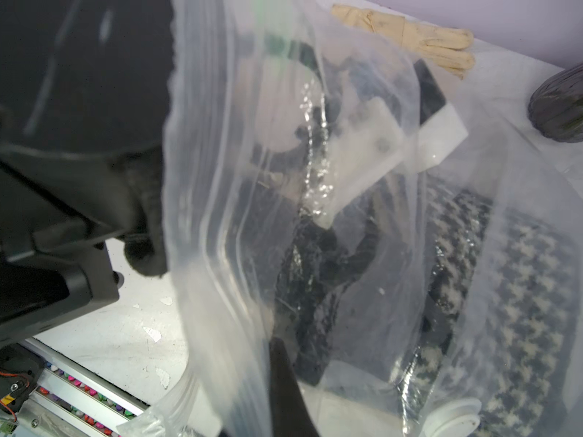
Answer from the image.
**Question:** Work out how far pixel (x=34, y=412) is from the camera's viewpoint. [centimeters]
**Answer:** 31.3

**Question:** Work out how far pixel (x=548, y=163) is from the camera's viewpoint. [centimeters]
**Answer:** 41.8

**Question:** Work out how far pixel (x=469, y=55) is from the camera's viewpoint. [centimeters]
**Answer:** 45.5

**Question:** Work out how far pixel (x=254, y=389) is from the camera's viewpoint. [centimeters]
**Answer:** 6.7

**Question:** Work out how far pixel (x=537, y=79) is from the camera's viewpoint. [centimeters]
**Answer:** 46.1

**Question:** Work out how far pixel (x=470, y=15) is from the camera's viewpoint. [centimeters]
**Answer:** 45.3

